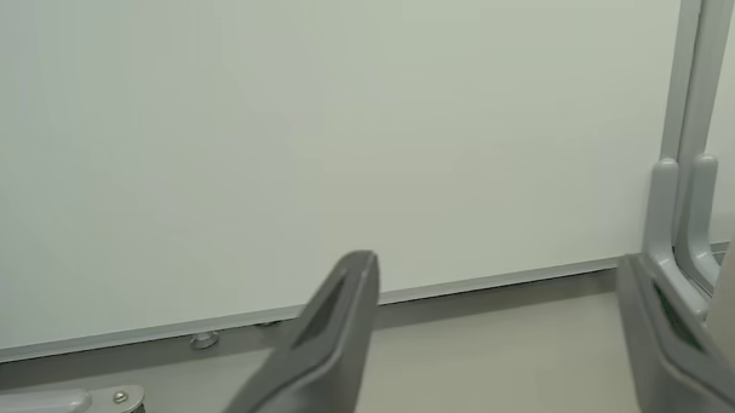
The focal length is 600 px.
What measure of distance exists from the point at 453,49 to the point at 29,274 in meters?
0.58

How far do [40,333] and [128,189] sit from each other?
0.789 ft

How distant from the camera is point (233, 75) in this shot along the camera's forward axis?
2.313 ft

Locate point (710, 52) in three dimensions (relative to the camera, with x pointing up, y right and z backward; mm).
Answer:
(208, 453, -735)

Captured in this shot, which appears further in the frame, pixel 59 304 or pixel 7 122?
pixel 59 304

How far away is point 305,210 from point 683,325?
71.2 cm

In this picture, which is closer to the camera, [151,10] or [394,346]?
[151,10]

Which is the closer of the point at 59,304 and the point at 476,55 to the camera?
the point at 476,55

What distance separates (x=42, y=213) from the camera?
755mm

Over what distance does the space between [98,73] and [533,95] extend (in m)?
0.49

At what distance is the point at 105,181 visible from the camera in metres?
0.74

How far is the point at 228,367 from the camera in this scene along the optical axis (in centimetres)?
86.9

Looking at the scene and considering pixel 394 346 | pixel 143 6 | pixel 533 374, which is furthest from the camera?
pixel 394 346

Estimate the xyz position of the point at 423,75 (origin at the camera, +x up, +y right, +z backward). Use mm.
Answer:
(156, 69, -722)

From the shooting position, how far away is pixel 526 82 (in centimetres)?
73.6

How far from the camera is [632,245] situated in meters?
0.85

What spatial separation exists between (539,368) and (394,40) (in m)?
0.47

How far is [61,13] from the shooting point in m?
0.66

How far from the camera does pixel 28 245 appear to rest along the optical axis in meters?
0.77

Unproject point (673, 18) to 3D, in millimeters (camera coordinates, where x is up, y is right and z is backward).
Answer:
(242, 388, -714)

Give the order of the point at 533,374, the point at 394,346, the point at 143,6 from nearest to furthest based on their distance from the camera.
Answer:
the point at 143,6
the point at 533,374
the point at 394,346

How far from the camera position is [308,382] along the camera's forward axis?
78mm

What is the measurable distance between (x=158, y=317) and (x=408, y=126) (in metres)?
0.42
